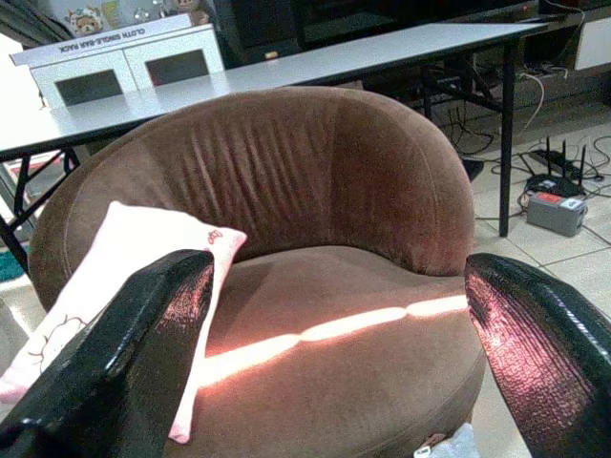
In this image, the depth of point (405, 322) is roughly 66.4 cm.
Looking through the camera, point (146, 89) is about 157.0 cm away.
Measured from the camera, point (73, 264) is 71.5 cm away.
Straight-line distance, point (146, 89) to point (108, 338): 172.7 cm.
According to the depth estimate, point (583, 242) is 135.5 cm from the camera.
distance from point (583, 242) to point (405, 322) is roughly 105.7 cm
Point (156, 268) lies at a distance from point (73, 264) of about 74.8 cm.
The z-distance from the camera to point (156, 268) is 8.5 cm.
